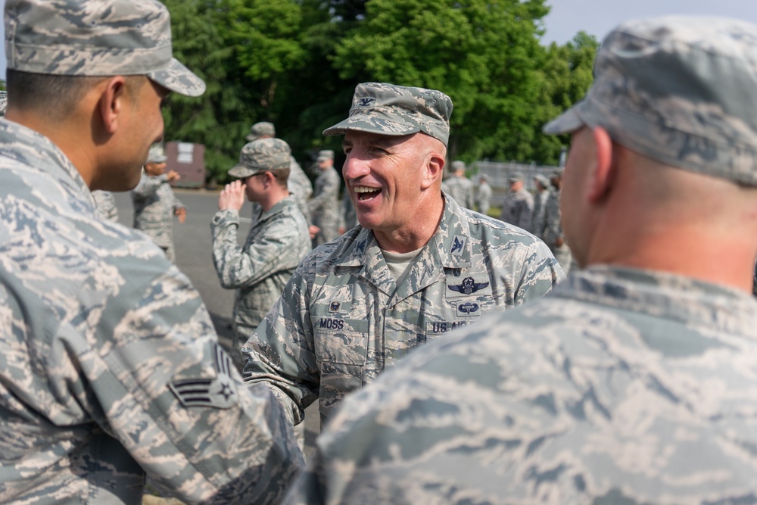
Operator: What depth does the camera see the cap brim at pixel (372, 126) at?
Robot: Around 92.2 inches
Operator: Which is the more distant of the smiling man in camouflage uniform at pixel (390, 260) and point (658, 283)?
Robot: The smiling man in camouflage uniform at pixel (390, 260)
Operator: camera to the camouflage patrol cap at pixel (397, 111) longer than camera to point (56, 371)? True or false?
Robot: True
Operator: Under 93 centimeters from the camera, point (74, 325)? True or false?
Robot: False
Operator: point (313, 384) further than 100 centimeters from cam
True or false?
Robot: True
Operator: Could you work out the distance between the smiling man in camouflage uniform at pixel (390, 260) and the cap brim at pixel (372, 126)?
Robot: Around 10.2 inches
